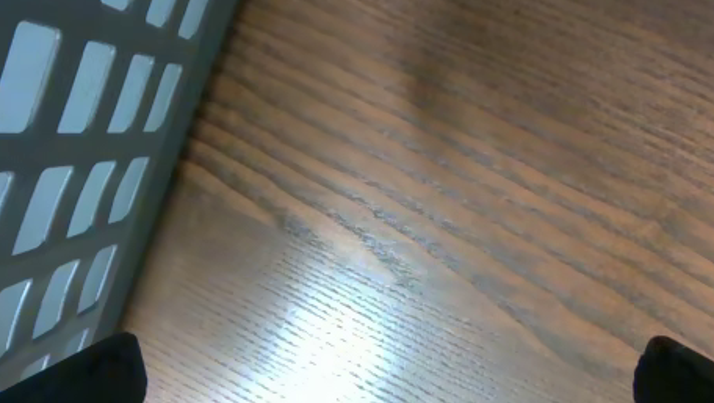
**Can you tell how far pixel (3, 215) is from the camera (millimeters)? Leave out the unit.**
134

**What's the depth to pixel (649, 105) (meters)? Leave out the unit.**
0.202

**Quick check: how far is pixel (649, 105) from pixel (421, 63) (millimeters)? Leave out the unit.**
97

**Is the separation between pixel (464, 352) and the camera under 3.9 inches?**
no

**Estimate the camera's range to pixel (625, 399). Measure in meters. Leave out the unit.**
0.214

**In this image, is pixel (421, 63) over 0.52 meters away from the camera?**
no

